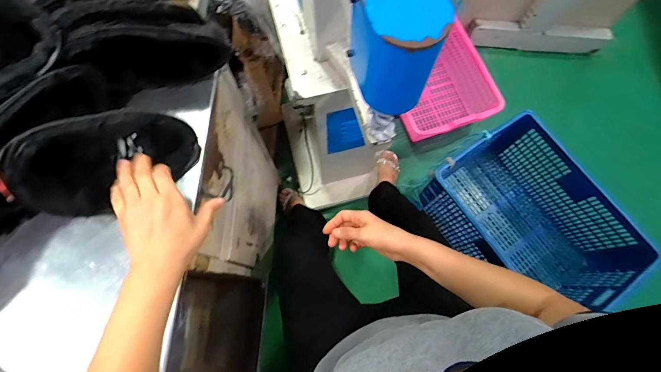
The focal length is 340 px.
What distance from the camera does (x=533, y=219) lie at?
129.6 cm

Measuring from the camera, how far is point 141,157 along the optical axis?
17.05 inches

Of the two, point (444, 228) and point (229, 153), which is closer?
point (229, 153)

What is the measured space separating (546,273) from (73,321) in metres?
1.411

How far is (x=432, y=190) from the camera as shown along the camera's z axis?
3.655ft

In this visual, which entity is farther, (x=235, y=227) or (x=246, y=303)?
(x=246, y=303)

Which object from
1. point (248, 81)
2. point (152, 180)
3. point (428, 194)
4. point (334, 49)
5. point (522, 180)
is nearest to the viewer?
point (152, 180)

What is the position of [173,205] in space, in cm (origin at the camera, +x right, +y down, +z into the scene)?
(-18.2, 2.3, 40.2)

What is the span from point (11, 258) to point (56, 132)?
0.680ft

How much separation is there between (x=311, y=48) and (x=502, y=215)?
3.293ft

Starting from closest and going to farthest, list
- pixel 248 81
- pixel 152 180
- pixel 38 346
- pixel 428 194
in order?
1. pixel 152 180
2. pixel 38 346
3. pixel 248 81
4. pixel 428 194

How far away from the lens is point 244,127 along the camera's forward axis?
75.9cm

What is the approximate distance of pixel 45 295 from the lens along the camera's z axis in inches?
17.93

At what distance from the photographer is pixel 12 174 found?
15.42 inches

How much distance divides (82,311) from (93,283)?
0.125 feet

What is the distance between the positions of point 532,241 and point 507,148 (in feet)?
1.223

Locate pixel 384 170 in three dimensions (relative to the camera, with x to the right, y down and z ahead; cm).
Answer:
(20.0, -5.7, 123.7)

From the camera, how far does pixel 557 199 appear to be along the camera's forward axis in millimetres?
1198

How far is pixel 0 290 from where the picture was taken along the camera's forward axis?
45.4 centimetres

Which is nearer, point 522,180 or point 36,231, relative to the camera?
point 36,231

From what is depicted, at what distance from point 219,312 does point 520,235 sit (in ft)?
3.663

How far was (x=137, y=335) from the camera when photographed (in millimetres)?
334

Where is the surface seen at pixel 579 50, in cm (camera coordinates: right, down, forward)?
(105.0, -57.0, 139.3)
